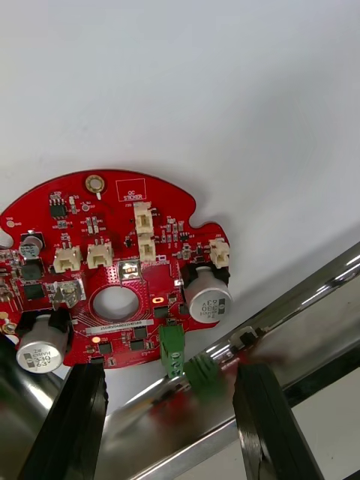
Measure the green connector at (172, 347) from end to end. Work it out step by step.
Actual span ≈ 2.1 cm
Opposite edges: (172, 325), (172, 377)
Apparent span = 377 − 325 = 52 px
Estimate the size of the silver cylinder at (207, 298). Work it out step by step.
Actual span ≈ 1.7 cm
Opposite edges: (191, 282), (225, 316)
Apparent span = √((225 − 191)² + (316 − 282)²) = 48 px
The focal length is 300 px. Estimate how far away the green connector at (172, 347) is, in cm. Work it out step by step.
Distance = focal length × actual span ÷ apparent span = 300 × 2.1 ÷ 52 = 12.1 cm
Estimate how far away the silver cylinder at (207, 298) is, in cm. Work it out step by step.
Distance = focal length × actual span ÷ apparent span = 300 × 1.7 ÷ 48 = 10.6 cm
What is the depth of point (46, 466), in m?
0.066
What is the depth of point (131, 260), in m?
0.108
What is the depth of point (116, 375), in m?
0.135
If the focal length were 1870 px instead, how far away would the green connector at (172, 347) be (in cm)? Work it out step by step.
Distance = focal length × actual span ÷ apparent span = 1870 × 2.1 ÷ 52 = 75.5 cm
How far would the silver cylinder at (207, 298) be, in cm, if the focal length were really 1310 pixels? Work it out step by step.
Distance = focal length × actual span ÷ apparent span = 1310 × 1.7 ÷ 48 = 46.4 cm
